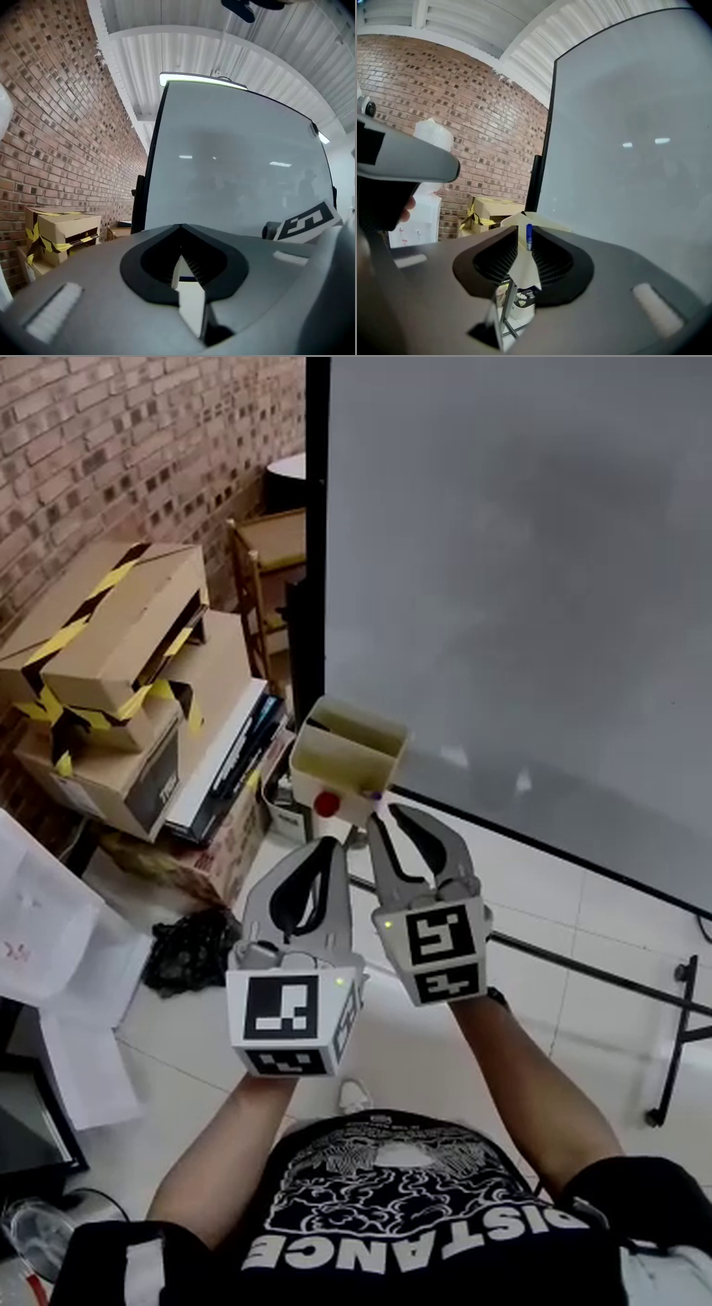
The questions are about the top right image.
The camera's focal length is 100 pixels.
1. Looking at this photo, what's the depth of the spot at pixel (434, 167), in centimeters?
5.9 centimeters
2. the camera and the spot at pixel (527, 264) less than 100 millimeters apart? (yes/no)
no
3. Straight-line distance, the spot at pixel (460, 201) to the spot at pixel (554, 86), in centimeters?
107.9 centimeters
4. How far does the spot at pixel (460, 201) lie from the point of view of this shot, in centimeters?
82.1 centimeters
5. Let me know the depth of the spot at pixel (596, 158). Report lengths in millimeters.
195 millimeters
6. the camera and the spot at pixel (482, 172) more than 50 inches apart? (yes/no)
no
